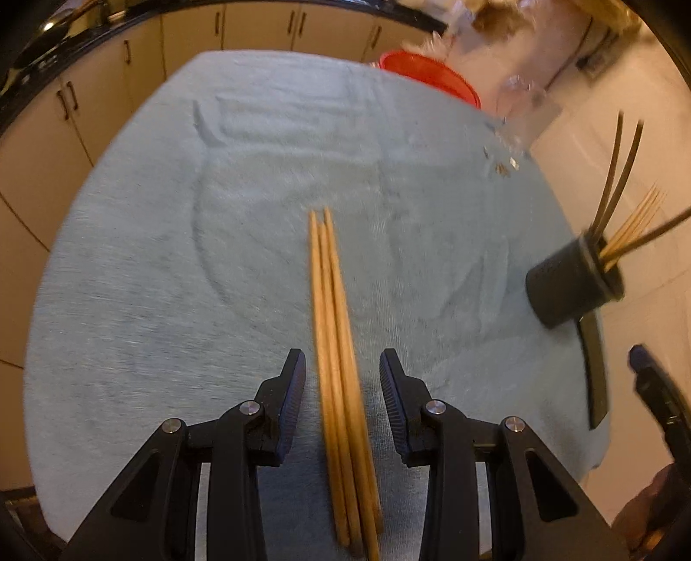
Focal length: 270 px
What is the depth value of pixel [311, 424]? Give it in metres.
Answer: Depth: 0.137 m.
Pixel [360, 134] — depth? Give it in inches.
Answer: Close to 10.4 in.
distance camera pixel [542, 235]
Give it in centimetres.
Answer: 29.7 cm, roughly.
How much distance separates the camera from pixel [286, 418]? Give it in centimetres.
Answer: 7.9 cm, roughly.
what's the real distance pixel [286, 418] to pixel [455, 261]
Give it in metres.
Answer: My estimate is 0.194 m.
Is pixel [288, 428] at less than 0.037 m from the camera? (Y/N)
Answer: N
